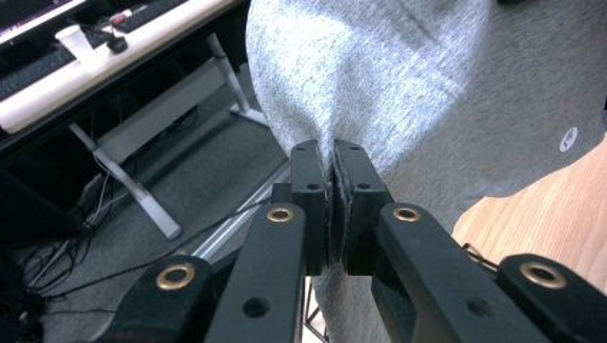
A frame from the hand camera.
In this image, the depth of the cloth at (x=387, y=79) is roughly 13.8 cm.
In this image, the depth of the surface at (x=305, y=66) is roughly 13.1 cm.
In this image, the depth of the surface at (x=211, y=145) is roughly 180.2 cm.
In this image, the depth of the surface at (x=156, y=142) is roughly 197.4 cm.
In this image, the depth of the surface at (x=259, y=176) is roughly 152.6 cm.
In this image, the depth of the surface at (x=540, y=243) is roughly 37.1 cm.
